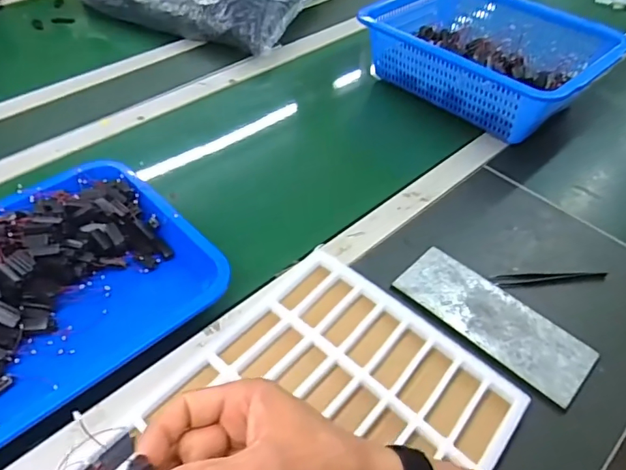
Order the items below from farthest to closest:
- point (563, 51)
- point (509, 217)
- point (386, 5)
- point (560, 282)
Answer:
point (386, 5)
point (563, 51)
point (509, 217)
point (560, 282)

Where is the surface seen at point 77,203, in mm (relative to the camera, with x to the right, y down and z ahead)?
(-252, -33, 516)

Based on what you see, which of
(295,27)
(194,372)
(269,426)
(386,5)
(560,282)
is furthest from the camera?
(295,27)

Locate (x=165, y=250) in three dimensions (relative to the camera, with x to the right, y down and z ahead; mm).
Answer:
(-163, 17, 532)

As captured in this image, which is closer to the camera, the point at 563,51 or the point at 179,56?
the point at 563,51

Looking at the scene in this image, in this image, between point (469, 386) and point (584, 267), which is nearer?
point (469, 386)

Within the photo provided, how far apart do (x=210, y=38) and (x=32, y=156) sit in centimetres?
35.5

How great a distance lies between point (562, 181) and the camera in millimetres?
1484

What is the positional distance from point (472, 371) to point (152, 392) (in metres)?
0.29

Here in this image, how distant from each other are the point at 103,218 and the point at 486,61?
0.55 meters

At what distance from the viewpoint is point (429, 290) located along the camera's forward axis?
509mm

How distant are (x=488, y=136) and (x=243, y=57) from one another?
16.87 inches

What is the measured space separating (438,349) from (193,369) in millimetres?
229

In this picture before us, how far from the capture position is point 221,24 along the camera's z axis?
2.654ft

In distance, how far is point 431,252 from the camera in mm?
542

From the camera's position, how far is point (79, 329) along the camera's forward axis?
472 millimetres

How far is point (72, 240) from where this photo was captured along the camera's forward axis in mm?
503

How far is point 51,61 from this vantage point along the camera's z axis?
1.04 m

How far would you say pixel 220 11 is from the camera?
2.652ft

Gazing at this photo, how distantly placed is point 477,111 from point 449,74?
0.07 metres

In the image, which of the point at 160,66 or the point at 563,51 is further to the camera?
the point at 160,66

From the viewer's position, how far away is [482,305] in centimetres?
49.5

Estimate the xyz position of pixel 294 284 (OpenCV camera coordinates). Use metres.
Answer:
(-0.019, 0.051, 0.497)
